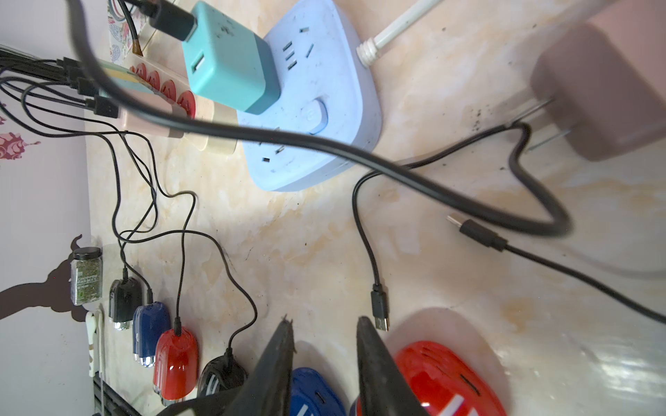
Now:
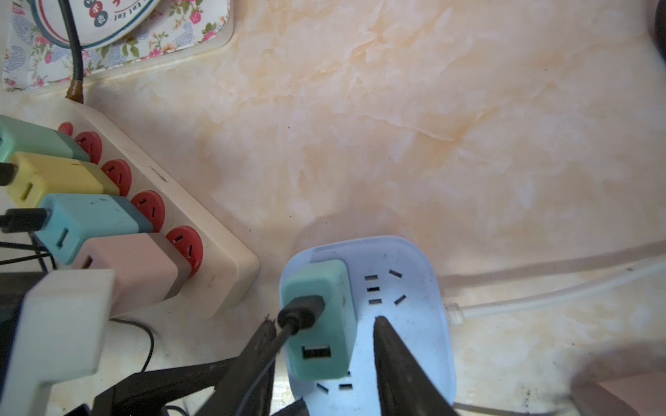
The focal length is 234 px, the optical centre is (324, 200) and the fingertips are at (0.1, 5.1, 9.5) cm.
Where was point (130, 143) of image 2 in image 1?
[164, 67]
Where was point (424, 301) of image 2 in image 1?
[327, 37]
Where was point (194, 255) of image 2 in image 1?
[190, 107]
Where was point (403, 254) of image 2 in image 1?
[307, 7]
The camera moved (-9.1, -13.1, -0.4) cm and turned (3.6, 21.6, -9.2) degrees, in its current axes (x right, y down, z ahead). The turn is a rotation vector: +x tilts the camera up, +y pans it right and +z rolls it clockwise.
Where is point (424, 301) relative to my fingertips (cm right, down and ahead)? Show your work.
In image 1: (327, 37)
Lens distortion: small
With the camera's turn undone = (327, 37) rotated by (-3.6, -21.6, 9.2) degrees = (263, 47)
Disparity in y = 47 - 301 = -254 px
Pixels from centre = 47 - 200 = -153 px
Depth = (focal length * move down - pixels from centre * move ahead) / disparity = (234 * (-13.1) - (-153) * (-0.4)) / (-254) = (-3065.4 - 61.2) / (-254) = -3126.6 / (-254) = 12.3 cm
Right of the camera ~ 5.3 cm
Down from the camera ~ 5.0 cm
Offset = (right, down, depth) - fingertips = (5.3, 5.0, 12.3) - (0.1, 5.1, 9.5) = (5.2, -0.1, 2.8) cm
Between the fingers? no
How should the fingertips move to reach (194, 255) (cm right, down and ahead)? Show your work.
In image 1: (190, 107)
Lens distortion: small
With the camera's turn undone = (190, 107) rotated by (-3.6, -21.6, 9.2) degrees = (65, 59)
Disparity in y = 59 - 255 = -196 px
Pixels from centre = 59 - 200 = -141 px
Depth = (focal length * move down - pixels from centre * move ahead) / disparity = (234 * (-13.1) - (-141) * (-0.4)) / (-196) = (-3065.4 - 56.4) / (-196) = -3121.8 / (-196) = 15.9 cm
Right of the camera ~ -8.8 cm
Down from the camera ~ 3.5 cm
Offset = (right, down, depth) - fingertips = (-8.8, 3.5, 15.9) - (0.1, 5.1, 9.5) = (-8.9, -1.6, 6.4) cm
Between the fingers? no
